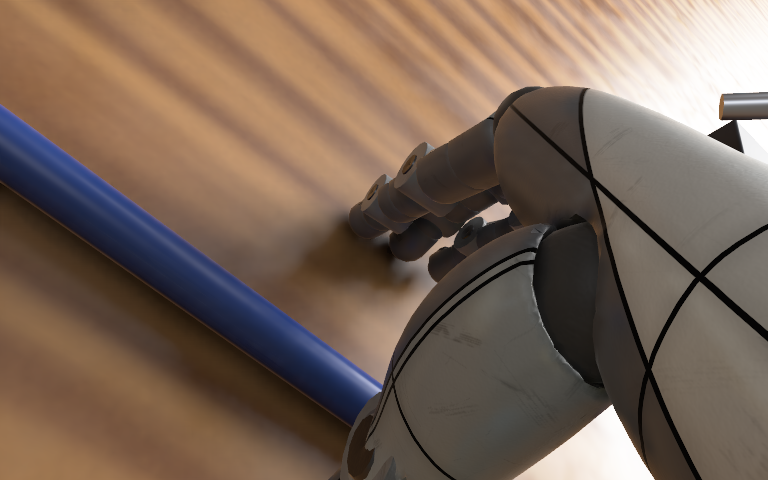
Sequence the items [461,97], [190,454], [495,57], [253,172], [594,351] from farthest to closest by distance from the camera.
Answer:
[495,57], [461,97], [253,172], [190,454], [594,351]

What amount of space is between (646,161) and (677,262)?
2.2cm

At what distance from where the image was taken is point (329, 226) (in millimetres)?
223

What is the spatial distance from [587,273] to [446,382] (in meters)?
0.027

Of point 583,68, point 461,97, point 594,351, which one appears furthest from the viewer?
point 583,68

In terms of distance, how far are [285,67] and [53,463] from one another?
16.8 centimetres

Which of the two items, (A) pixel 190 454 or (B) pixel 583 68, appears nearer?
(A) pixel 190 454

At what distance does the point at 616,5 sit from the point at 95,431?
22.73 inches

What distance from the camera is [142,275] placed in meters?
0.161

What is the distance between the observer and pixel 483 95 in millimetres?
337

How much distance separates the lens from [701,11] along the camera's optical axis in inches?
30.87

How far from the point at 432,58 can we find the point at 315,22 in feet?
0.244

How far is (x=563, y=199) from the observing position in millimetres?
94

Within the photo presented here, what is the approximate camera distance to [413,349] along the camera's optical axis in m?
0.098

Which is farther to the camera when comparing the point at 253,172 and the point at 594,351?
the point at 253,172

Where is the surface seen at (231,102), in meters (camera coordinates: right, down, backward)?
(-0.056, -0.051, -0.221)

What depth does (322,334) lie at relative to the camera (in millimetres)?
199

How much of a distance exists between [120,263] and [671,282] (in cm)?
13.9

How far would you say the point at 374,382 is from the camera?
184 millimetres

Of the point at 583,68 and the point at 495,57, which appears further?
the point at 583,68

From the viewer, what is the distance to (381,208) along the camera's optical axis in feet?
0.658

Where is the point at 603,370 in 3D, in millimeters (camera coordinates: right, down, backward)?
(28, 16, -76)

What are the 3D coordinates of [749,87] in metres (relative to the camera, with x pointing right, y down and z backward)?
(0.457, -0.191, -0.753)
